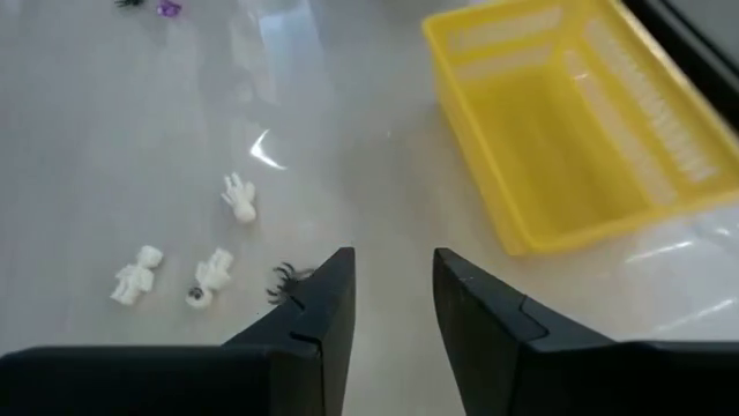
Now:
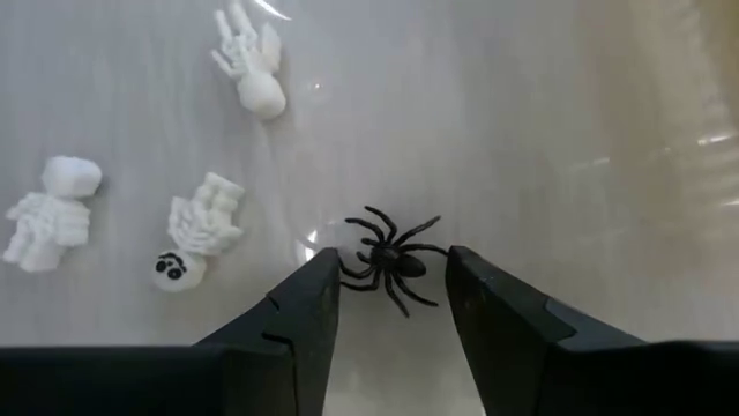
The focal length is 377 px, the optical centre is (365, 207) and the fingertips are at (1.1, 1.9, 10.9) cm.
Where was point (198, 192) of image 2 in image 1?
[211, 257]
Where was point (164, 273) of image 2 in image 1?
[192, 296]
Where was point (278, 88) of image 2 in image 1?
[253, 209]
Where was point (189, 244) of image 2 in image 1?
[205, 282]
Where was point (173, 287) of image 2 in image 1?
[197, 304]
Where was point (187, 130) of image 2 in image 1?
[207, 231]
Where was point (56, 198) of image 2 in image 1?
[141, 266]
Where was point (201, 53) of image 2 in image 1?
[216, 195]
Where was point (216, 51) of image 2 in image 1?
[223, 193]
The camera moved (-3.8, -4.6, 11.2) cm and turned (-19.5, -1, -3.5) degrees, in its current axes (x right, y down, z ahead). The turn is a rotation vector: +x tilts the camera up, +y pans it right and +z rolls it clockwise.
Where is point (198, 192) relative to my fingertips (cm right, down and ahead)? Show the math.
In image 1: (211, 257)
Lens distortion: small
Without the rotation = (211, 257) rotated by (19.5, 1, 3.5) degrees = (217, 118)
Disparity in y = 118 - 192 = -74 px
Pixels from centre = 118 - 207 = -89 px
Depth = (focal length * move down - pixels from centre * move ahead) / disparity = (377 * (-4.6) - (-89) * 11.2) / (-74) = (-1734.2 - (-996.8)) / (-74) = -737.4 / (-74) = 10.0 cm
Right of the camera = (x - centre x) * depth / focal length = (198 - 365) * 10.0 / 377 = -4.4 cm
Down from the camera = (y - centre y) * depth / focal length = (192 - 207) * 10.0 / 377 = -0.4 cm
Offset = (right, down, depth) - fingertips = (-4.4, -0.4, 10.0) - (1.1, 1.9, 10.9) = (-5.5, -2.3, -0.9) cm
Between the fingers? no
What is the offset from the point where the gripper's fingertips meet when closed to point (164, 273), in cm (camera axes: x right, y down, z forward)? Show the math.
In image 1: (192, 296)
Lens distortion: small
Without the rotation = (192, 296) rotated by (19.5, 1, 3.5) degrees = (202, 156)
Disparity in y = 156 - 273 = -117 px
Pixels from centre = 156 - 207 = -51 px
Depth = (focal length * move down - pixels from centre * move ahead) / disparity = (377 * (-4.6) - (-51) * 11.2) / (-117) = (-1734.2 - (-571.2)) / (-117) = -1163 / (-117) = 9.9 cm
Right of the camera = (x - centre x) * depth / focal length = (164 - 365) * 9.9 / 377 = -5.3 cm
Down from the camera = (y - centre y) * depth / focal length = (273 - 207) * 9.9 / 377 = 1.7 cm
Offset = (right, down, depth) - fingertips = (-5.3, 1.7, 9.9) - (1.1, 1.9, 10.9) = (-6.4, -0.2, -1.0) cm
Between the fingers? no
